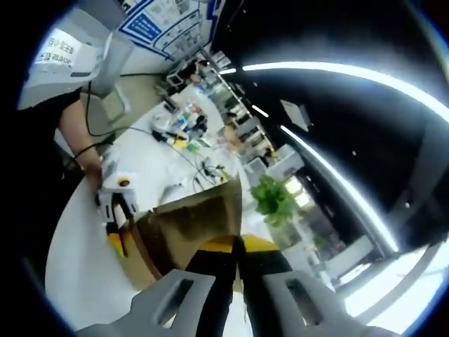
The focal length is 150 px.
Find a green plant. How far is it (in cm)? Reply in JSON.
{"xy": [275, 200], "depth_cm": 83.4}
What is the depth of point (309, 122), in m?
3.560
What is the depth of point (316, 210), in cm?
471.9
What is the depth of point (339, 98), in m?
2.006
